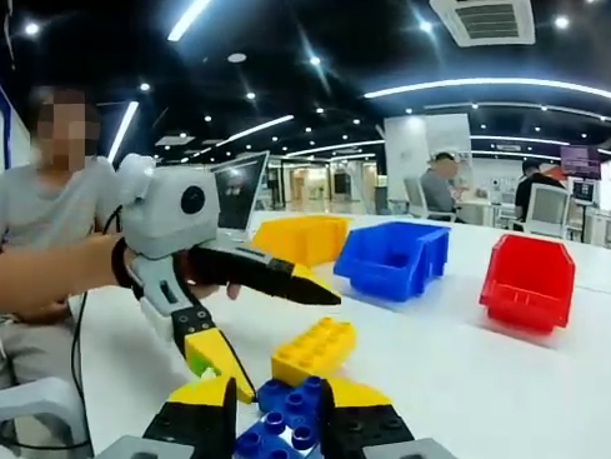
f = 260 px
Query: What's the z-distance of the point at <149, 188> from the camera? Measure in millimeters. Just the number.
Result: 163
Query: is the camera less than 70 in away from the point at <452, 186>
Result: No
